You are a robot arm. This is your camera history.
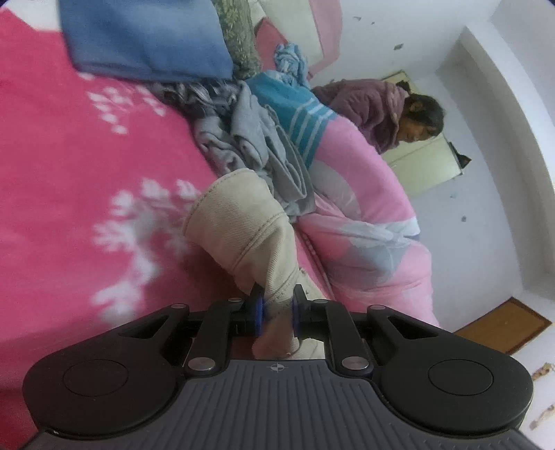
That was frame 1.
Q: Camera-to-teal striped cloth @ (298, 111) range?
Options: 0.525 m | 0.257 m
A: 0.525 m
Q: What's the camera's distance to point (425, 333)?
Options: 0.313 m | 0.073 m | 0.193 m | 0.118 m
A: 0.073 m
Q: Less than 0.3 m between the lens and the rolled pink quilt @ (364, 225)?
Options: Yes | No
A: No
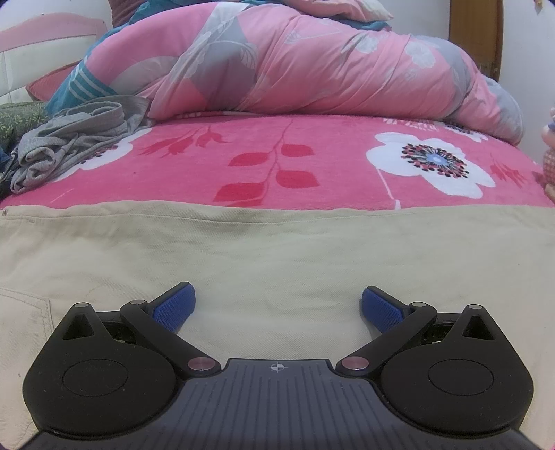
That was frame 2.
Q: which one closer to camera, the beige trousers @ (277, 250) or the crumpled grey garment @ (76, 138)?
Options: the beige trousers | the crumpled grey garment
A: the beige trousers
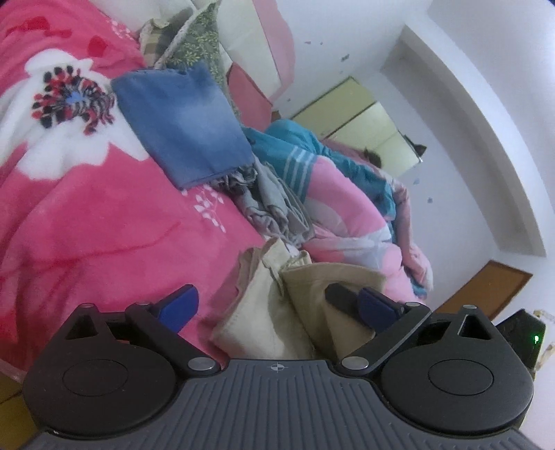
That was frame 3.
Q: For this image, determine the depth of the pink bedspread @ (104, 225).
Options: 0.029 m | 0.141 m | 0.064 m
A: 0.141 m
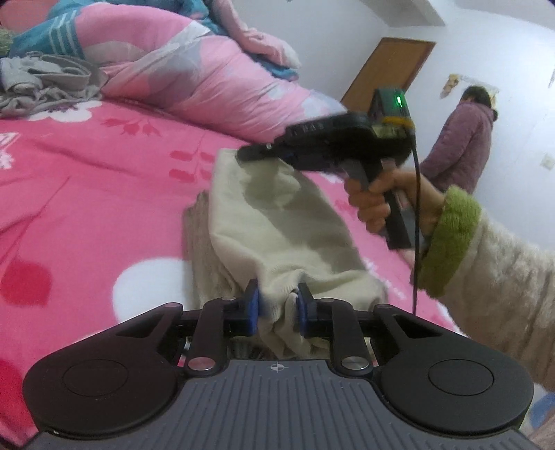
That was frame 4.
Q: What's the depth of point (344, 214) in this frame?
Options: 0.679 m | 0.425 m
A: 0.679 m
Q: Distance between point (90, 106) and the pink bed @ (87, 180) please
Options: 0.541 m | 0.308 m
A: 0.308 m
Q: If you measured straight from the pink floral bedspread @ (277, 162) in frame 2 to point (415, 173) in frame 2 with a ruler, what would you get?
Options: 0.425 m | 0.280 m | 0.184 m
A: 0.184 m
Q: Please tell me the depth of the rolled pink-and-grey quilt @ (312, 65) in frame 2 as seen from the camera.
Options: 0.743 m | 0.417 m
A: 0.417 m
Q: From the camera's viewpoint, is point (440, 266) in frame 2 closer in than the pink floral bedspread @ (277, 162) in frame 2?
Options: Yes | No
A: Yes
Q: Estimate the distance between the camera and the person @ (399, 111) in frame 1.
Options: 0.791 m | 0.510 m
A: 0.791 m
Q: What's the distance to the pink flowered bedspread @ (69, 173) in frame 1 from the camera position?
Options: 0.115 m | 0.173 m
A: 0.115 m
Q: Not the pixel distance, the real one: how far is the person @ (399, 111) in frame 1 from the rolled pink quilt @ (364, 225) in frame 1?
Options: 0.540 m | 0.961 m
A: 0.540 m
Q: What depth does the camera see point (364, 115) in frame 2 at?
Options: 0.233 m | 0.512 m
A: 0.512 m
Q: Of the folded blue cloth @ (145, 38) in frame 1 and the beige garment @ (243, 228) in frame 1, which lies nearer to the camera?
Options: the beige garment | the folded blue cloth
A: the beige garment
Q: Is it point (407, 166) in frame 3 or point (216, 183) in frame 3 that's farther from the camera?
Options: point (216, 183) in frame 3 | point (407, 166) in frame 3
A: point (407, 166) in frame 3
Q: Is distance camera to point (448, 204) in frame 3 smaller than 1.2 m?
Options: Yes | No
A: No
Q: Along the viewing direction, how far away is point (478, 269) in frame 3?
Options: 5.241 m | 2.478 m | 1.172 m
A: 2.478 m
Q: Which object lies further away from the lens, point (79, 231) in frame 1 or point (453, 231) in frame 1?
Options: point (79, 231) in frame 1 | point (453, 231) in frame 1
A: point (453, 231) in frame 1
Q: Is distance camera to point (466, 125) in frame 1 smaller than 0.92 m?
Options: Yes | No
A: No
